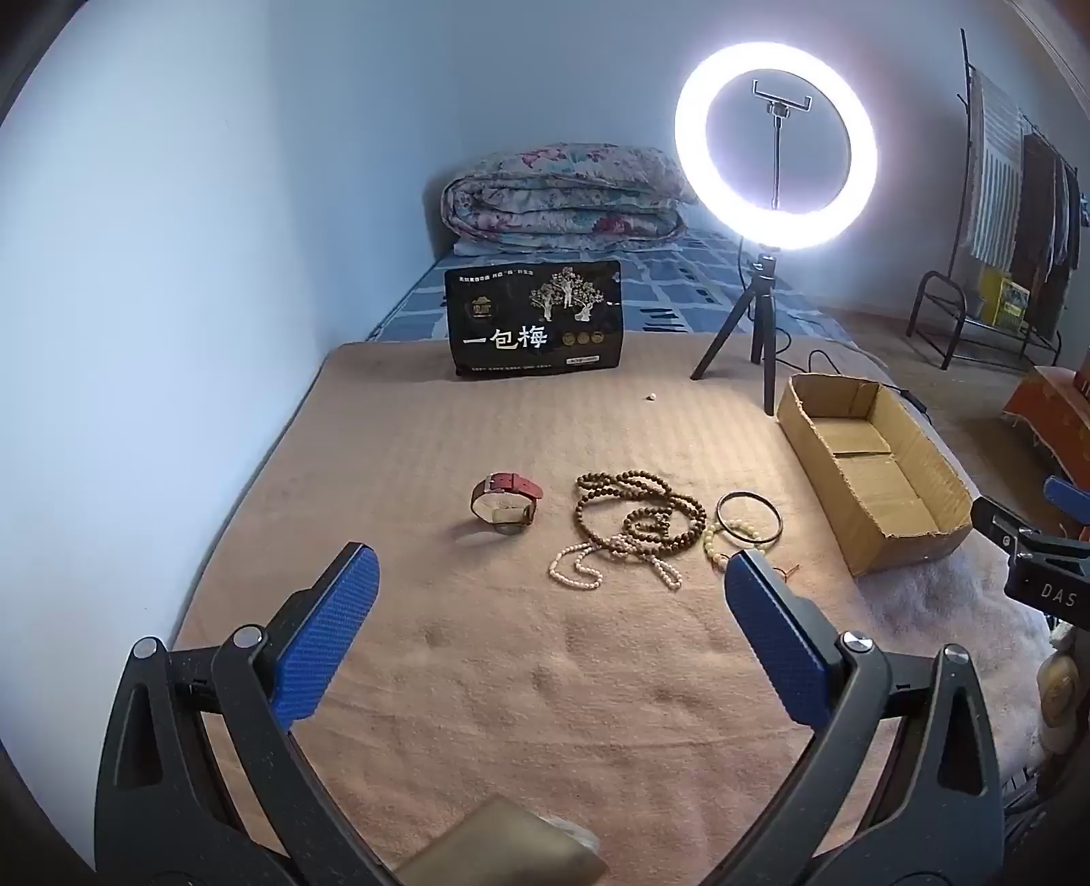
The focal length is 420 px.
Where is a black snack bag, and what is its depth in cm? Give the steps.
Pixel: (512, 318)
Edge pixels: (447, 323), (621, 313)
Size in pixels = √((621 − 447)² + (323 − 313)²) = 174 px
Actual size ≈ 23.1 cm
Depth = focal length × actual size / size in pixels = 420 × 23.1 / 174 = 55.8 cm
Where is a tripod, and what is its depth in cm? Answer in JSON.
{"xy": [762, 284], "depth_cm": 45.6}
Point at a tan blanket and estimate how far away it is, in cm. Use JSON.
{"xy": [622, 709], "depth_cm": 23.8}
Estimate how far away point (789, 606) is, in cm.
7.5
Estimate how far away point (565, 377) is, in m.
0.567
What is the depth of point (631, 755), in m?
0.210
